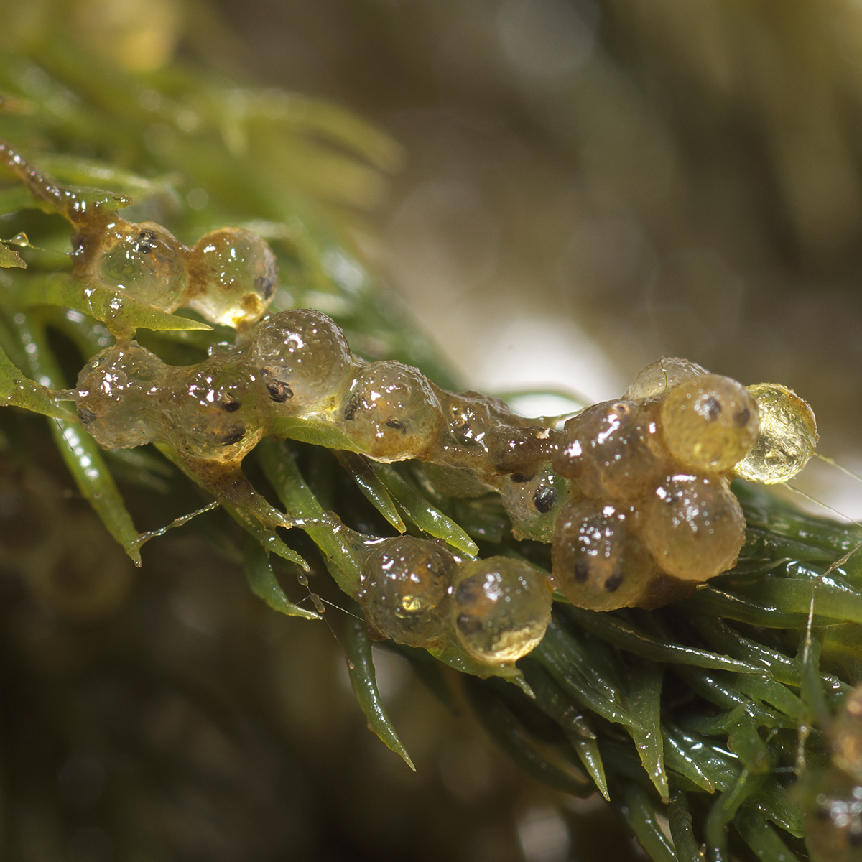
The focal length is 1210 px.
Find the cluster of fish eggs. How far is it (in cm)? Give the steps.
Pixel: (546, 474)
Edge pixels: (75, 391), (742, 526)
Span in pixels = √((742 - 75)² + (526 - 391)²) = 681 px
Physical span ≈ 1.0 cm
Depth = focal length · physical span / span in pixels = 1210 · 1.0 / 681 = 1.8 cm
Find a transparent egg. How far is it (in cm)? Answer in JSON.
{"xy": [406, 590], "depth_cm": 1.8}
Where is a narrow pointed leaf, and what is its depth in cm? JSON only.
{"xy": [100, 303], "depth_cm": 1.9}
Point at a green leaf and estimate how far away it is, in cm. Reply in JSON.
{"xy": [79, 447], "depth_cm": 2.0}
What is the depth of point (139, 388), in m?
0.018
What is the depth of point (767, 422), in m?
0.018
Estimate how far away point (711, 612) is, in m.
0.019
